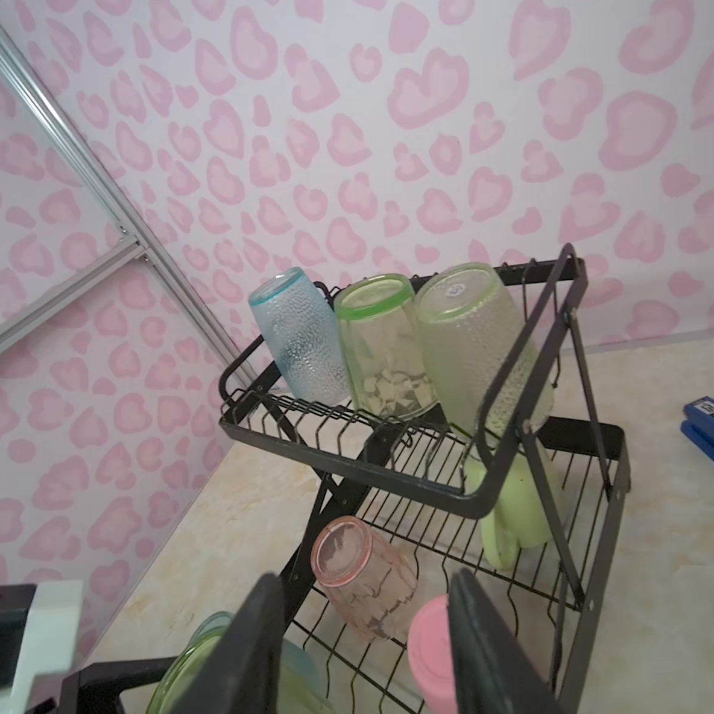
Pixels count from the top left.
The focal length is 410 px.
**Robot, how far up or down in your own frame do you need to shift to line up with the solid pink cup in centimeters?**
19.0 centimetres down.

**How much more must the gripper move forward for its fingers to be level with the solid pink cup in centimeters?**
Approximately 9.5 centimetres.

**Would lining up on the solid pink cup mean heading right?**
Yes.

